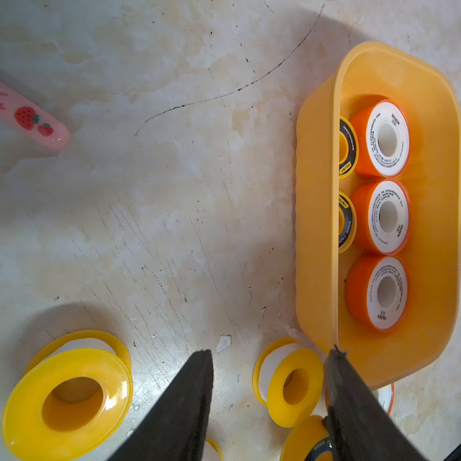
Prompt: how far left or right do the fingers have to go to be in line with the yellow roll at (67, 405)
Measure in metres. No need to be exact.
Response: 0.12 metres to the left, roughly.

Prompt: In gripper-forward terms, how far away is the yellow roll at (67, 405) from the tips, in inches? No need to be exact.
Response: Close to 1 inch.

